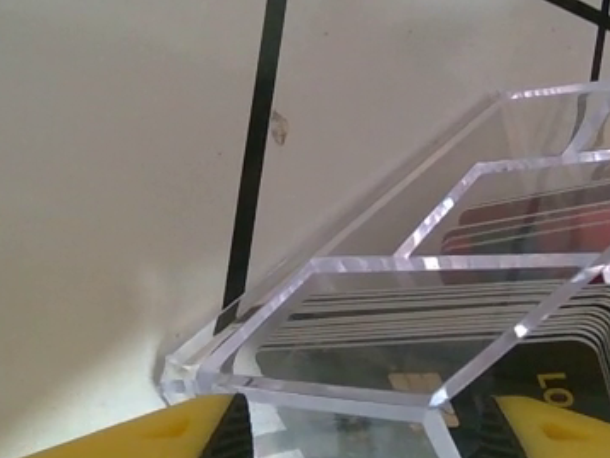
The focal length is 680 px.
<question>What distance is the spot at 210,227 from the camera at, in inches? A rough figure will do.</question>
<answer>approx. 4 in</answer>
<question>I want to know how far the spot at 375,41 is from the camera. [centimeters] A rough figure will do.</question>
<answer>approx. 13 cm</answer>
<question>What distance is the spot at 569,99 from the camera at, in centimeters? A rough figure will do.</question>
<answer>approx. 16 cm</answer>
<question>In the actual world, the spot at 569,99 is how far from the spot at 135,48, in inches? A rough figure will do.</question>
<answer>approx. 4 in</answer>
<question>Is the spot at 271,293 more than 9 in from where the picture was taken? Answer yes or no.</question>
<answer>no</answer>
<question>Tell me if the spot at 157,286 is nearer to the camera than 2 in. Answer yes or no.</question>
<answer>no</answer>
